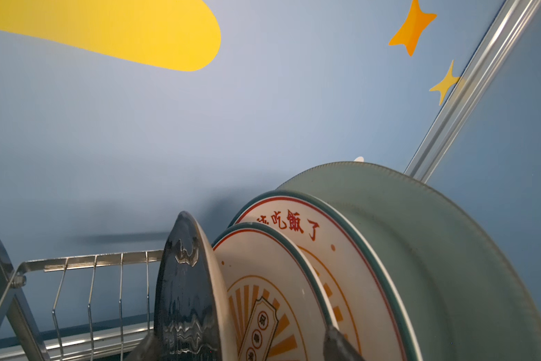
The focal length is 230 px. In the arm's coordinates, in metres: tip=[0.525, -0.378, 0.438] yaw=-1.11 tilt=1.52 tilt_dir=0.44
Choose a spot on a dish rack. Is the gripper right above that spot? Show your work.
Dish rack: at (41, 358)
Going straight down, the gripper lands at: (236, 344)
Offset right in the image ~ -0.159 m
Offset up in the image ~ 0.082 m (as if seen from straight overhead; perspective puts the point's pixel below the landing spot)
Image right, in the arm's axes = (cos(yaw), sin(yaw)) = (cos(-1.11), sin(-1.11)) = (0.445, -0.896)
Image up, in the arm's axes = (-sin(yaw), cos(yaw)) = (0.896, 0.445)
Move = offset right * image right + offset up * image up = -0.159 * (0.445, -0.896) + 0.082 * (0.896, 0.445) = (0.003, 0.179) m
Goal = tip + move = (0.525, -0.378) + (0.003, 0.179) = (0.528, -0.199) m
Length of the move = sqrt(0.003**2 + 0.179**2) = 0.179 m
Lined up (within 0.02 m)? 0.179 >= 0.02, so no
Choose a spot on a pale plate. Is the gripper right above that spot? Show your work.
Pale plate: at (358, 285)
Going straight down, the gripper lands at: (236, 344)
Offset right in the image ~ 0.052 m
Offset up in the image ~ 0.018 m
Image right, in the arm's axes = (cos(yaw), sin(yaw)) = (cos(-1.11), sin(-1.11)) = (0.445, -0.896)
Image up, in the arm's axes = (-sin(yaw), cos(yaw)) = (0.896, 0.445)
Move = offset right * image right + offset up * image up = 0.052 * (0.445, -0.896) + 0.018 * (0.896, 0.445) = (0.039, -0.039) m
Goal = tip + move = (0.525, -0.378) + (0.039, -0.039) = (0.564, -0.417) m
Length of the move = sqrt(0.039**2 + (-0.039)**2) = 0.055 m
Lined up (within 0.02 m)? 0.055 >= 0.02, so no
